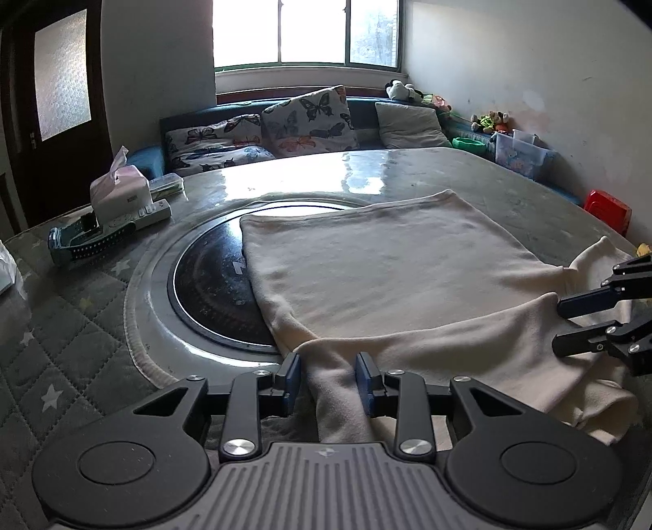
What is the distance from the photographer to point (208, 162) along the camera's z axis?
1475 mm

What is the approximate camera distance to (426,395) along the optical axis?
87mm

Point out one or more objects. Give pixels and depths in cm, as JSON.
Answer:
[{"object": "worktop", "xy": [408, 171], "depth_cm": 50.8}, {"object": "dark round inset", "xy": [212, 294], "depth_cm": 24.2}, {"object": "tissue box", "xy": [116, 196], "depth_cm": 32.1}, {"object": "remote", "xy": [143, 214], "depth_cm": 32.6}, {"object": "cream garment", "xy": [387, 269], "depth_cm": 26.4}]

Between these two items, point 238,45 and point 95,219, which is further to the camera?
point 238,45

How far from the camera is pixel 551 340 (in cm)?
18.1

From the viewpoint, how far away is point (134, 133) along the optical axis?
1507mm

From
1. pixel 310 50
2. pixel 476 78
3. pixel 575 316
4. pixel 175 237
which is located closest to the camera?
pixel 575 316

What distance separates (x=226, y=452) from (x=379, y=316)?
0.551ft

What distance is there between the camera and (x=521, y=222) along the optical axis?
365 mm

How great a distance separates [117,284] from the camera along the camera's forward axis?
0.798 ft

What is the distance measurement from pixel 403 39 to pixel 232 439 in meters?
3.755

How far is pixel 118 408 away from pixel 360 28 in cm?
350.5

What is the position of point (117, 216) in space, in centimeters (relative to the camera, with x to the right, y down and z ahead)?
(-28.7, -9.5, 33.0)

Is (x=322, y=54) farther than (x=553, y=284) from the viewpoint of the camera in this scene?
Yes

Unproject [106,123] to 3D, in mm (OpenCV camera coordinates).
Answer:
(-1462, -1076, 1375)

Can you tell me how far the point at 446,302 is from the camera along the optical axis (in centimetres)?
22.5

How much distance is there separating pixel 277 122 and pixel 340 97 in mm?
497

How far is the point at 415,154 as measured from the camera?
62.3 centimetres
